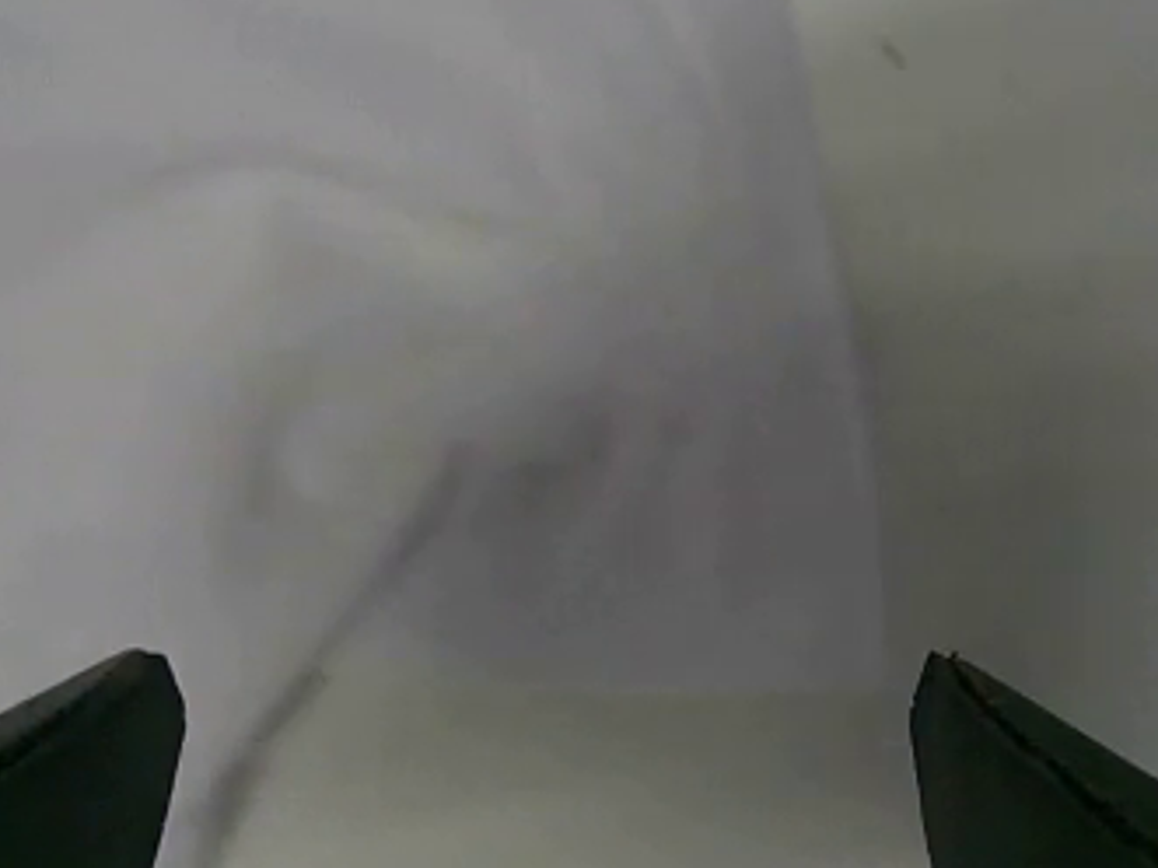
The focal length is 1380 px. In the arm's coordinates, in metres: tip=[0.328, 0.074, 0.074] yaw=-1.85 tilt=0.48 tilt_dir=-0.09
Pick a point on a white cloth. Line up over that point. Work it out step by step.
White cloth: at (138, 159)
Spot straight below the gripper: (605, 479)
Gap right in the picture ≈ -0.065 m
Gap up in the picture ≈ 0.047 m
Picture right, in the arm's axes = (cos(yaw), sin(yaw)) = (cos(-1.85), sin(-1.85)) = (-0.276, -0.961)
Picture up, in the arm's axes = (-sin(yaw), cos(yaw)) = (0.961, -0.276)
Move = gap right * picture right + gap up * picture up = -0.065 * (-0.276, -0.961) + 0.047 * (0.961, -0.276) = (0.063, 0.049) m
Target = tip + move = (0.328, 0.074) + (0.063, 0.049) = (0.391, 0.123) m
Length of the move = sqrt(0.063^2 + 0.049^2) = 0.080 m
Lined up already (within 0.02 m)? 0.080 >= 0.02, so no
